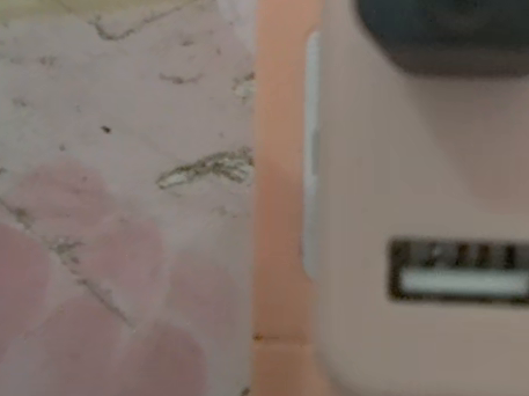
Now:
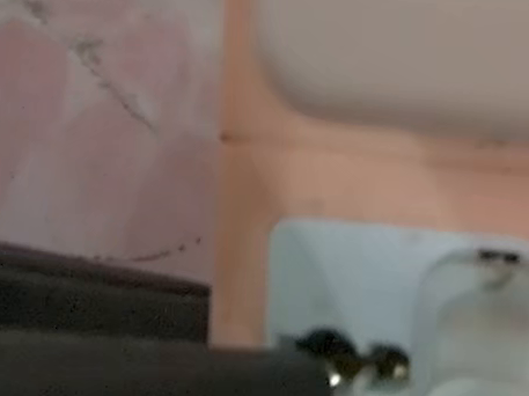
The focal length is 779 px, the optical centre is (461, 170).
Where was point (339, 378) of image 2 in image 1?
moved
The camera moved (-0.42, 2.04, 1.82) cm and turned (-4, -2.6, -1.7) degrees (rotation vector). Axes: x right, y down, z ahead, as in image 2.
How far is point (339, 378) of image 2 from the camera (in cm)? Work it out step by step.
Same point in image 1: it moved, so can't triangulate
Depth by eye ≈ 9.7 cm
